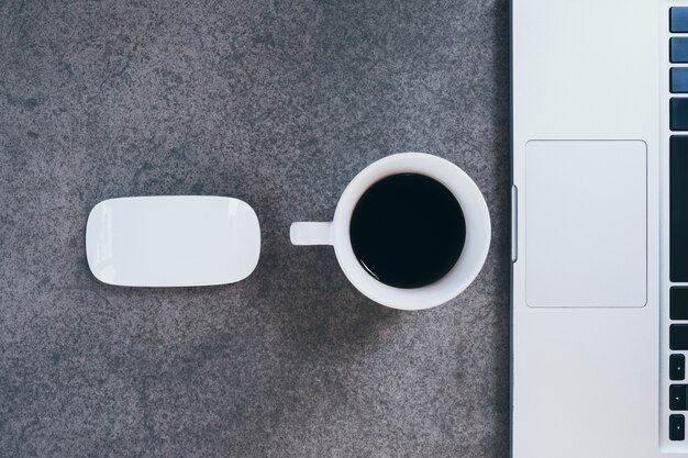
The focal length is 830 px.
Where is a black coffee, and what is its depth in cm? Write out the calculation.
Pixel: (408, 231)
Opposite edges: (351, 223), (465, 237)
Size in pixels = sqrt((465 - 351)^2 + (237 - 223)^2) = 115 px
Physical size: about 7.2 cm
Depth = focal length * physical size / size in pixels = 830 * 7.2 / 115 = 52.0 cm
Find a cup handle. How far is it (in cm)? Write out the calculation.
Pixel: (311, 233)
Opposite edges: (289, 233), (331, 234)
Size in pixels = sqrt((331 - 289)^2 + (234 - 233)^2) = 42 px
Physical size: about 2.5 cm
Depth = focal length * physical size / size in pixels = 830 * 2.5 / 42 = 49.4 cm
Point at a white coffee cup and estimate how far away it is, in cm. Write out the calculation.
Pixel: (365, 278)
Opposite edges: (290, 236), (488, 227)
Size in pixels = sqrt((488 - 290)^2 + (236 - 227)^2) = 198 px
Physical size: about 11.6 cm
Depth = focal length * physical size / size in pixels = 830 * 11.6 / 198 = 48.6 cm
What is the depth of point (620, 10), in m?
0.546
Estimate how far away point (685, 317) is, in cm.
55.2
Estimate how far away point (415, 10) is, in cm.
58.1
